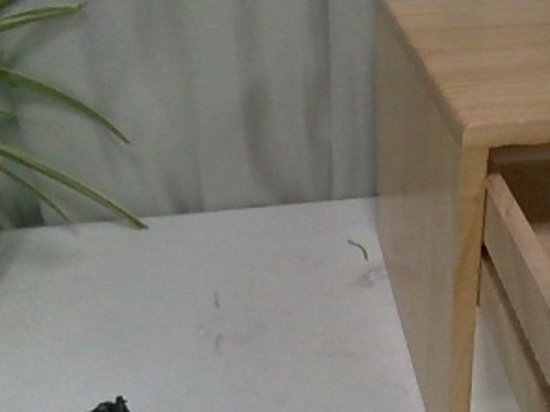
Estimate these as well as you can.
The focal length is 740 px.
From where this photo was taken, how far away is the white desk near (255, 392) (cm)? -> 46.5 centimetres
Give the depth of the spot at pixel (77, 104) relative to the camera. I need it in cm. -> 60.0 centimetres
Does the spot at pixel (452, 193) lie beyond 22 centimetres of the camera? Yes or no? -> Yes
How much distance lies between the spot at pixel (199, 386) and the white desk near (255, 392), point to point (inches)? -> 1.5 inches
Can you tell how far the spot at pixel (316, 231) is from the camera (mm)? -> 631 millimetres
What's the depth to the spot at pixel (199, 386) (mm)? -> 475 millimetres
